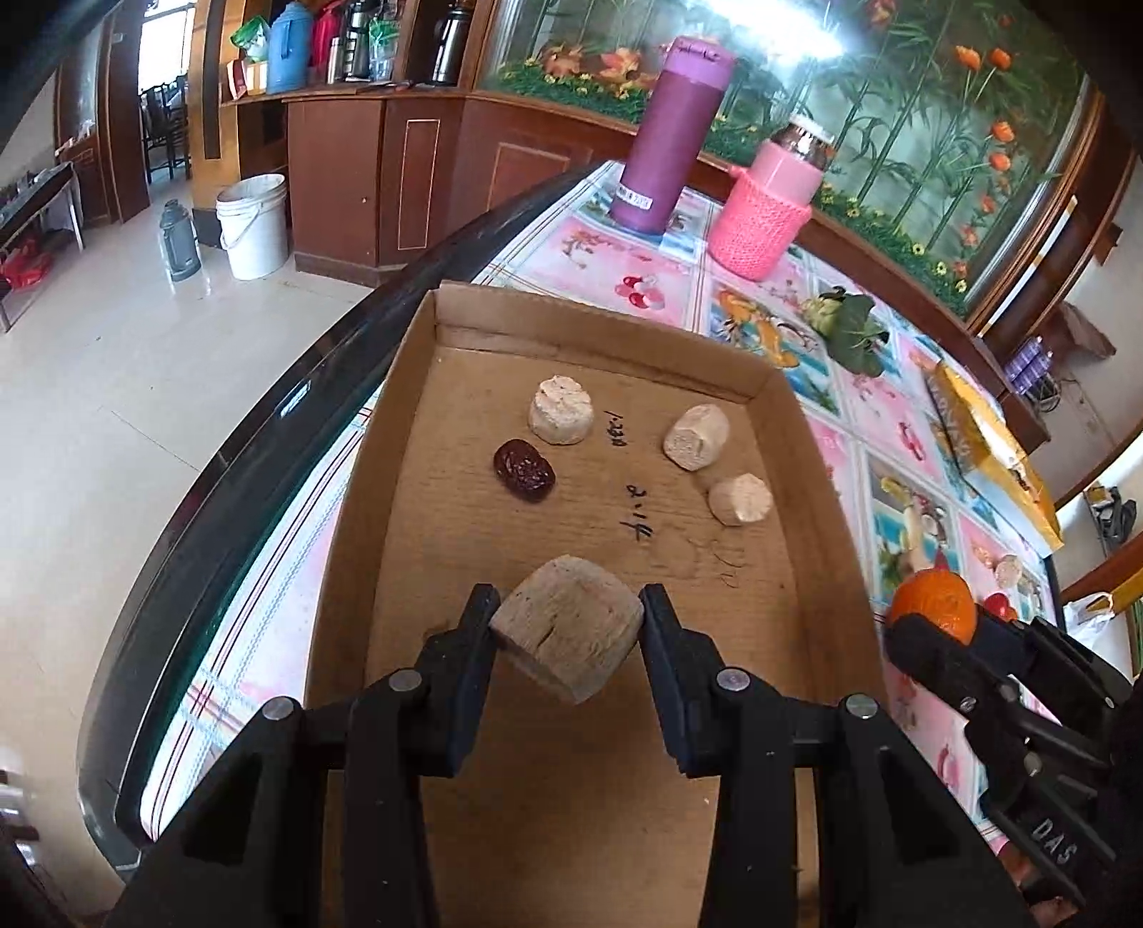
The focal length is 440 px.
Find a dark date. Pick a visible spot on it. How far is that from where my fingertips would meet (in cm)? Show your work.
Where the fingertips would meet: at (568, 594), depth ≈ 13.1 cm
Dark date: at (521, 468), depth ≈ 18.0 cm
Ahead = object depth − fingertip depth = 18.0 − 13.1 = 4.9 cm
Right of the fingertips ≈ -1.9 cm
Down from the fingertips ≈ -4.0 cm
Distance = √(ahead² + right² + down²) = √(4.9² + (-1.9)² + (-4.0)²) = 6.6 cm
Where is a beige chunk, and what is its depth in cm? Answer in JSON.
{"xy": [569, 623], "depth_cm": 10.2}
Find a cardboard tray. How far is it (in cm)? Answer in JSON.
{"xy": [569, 819], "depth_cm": 11.9}
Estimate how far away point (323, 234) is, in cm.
121.0
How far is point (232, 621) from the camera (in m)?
0.125
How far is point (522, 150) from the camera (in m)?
1.028
